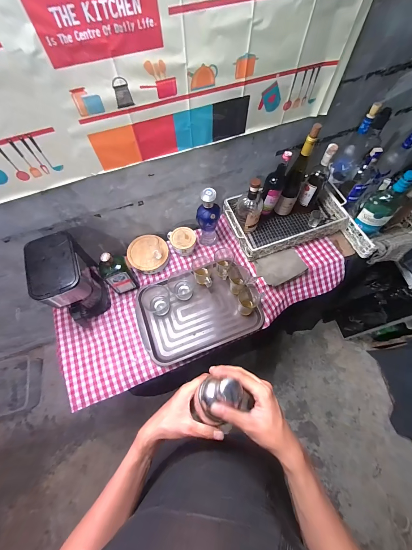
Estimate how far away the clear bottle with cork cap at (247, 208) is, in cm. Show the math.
Endpoints: (258, 178), (244, 232)
Real size ≈ 20.0 cm
Size in the image = √((258 − 244)² + (232 − 178)²) = 56 px
Focal length ≈ 240 px
Distance from the camera = focal length × real size / size in the image = 240 × 20.0 / 56 = 85.7 cm
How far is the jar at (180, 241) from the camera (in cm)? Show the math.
Endpoints: (182, 226), (182, 256)
Real size ≈ 11.6 cm
Size in the image = 256 − 226 = 30 px
Distance from the camera = focal length × real size / size in the image = 240 × 11.6 / 30 = 92.8 cm
